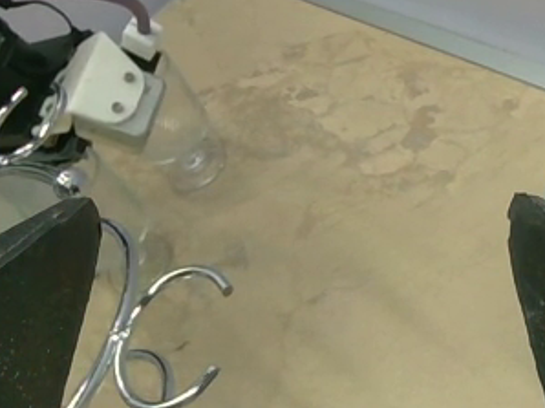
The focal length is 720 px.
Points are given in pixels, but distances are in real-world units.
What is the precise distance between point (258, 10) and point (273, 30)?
0.05 meters

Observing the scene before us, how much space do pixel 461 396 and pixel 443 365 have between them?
2.2 cm

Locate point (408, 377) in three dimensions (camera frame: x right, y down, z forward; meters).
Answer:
(0.084, 0.105, 0.450)

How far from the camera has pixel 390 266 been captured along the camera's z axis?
0.50 metres

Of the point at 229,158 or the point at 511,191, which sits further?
the point at 229,158

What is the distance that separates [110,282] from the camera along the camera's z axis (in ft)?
1.97

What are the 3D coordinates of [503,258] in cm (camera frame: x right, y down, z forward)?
(15.1, 3.5, 46.9)

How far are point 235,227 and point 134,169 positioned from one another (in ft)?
0.48

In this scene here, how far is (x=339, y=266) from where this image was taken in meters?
0.52

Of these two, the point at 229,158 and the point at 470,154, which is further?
the point at 229,158

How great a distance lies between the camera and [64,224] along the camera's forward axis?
0.14 meters

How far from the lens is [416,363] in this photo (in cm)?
45.4

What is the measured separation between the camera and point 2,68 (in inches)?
15.91

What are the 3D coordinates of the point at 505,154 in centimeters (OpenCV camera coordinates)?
(17.0, -3.6, 51.7)

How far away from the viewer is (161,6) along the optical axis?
89.1 centimetres

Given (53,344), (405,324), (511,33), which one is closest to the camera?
(53,344)

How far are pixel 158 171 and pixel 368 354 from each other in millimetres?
282

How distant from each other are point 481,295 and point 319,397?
4.79 inches

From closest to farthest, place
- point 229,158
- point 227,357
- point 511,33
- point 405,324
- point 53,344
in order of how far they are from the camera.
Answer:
point 53,344
point 405,324
point 227,357
point 511,33
point 229,158

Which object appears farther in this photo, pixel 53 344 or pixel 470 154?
pixel 470 154

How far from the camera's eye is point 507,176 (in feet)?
1.65

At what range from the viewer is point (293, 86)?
0.66 m

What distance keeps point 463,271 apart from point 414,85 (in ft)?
0.61
